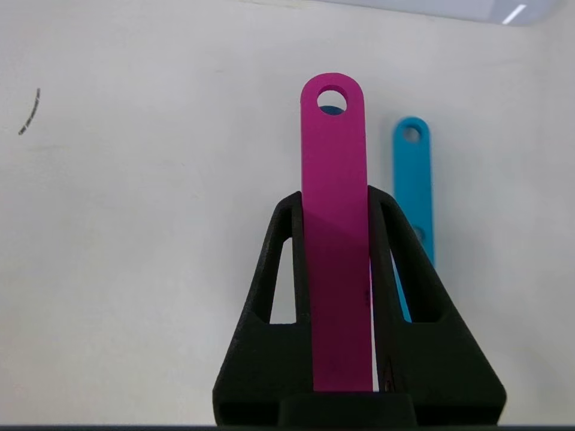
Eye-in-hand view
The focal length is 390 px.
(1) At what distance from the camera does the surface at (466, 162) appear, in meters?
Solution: 0.191 m.
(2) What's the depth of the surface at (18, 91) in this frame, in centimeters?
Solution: 21.3 cm or so.
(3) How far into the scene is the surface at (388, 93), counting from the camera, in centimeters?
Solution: The depth is 20.0 cm.
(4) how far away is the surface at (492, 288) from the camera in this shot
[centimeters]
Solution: The camera is 17.9 cm from the surface at (492, 288).
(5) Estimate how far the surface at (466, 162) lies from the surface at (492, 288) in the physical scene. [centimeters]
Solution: Estimated: 6.2 cm.
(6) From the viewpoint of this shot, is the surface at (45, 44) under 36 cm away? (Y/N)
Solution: Y.
